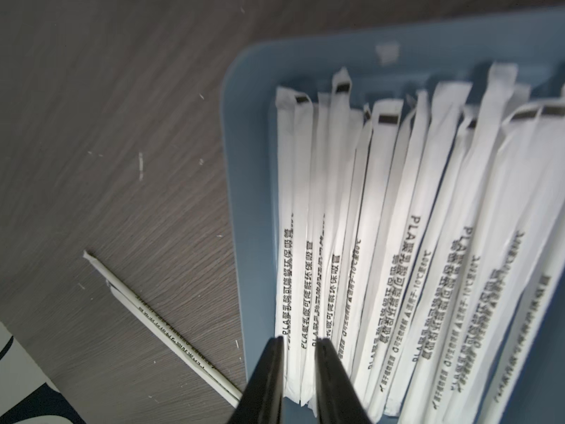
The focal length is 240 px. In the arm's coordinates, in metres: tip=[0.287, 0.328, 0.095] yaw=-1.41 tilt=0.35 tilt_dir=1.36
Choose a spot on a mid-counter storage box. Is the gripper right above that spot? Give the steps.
Mid-counter storage box: at (547, 39)
Spot straight below the gripper: (342, 259)
Offset right in the picture ~ 0.075 m
Offset up in the picture ~ 0.108 m
Picture right, in the arm's axes = (cos(yaw), sin(yaw)) = (cos(-1.41), sin(-1.41)) = (0.160, -0.987)
Picture up, in the arm's axes = (-sin(yaw), cos(yaw)) = (0.987, 0.160)
Move = offset right * picture right + offset up * picture up = 0.075 * (0.160, -0.987) + 0.108 * (0.987, 0.160) = (0.119, -0.057) m
New position = tip + move = (0.287, 0.328) + (0.119, -0.057) = (0.406, 0.271) m
Distance to move = sqrt(0.119**2 + (-0.057)**2) = 0.132 m
Lined up (within 0.02 m)? 0.132 >= 0.02, so no
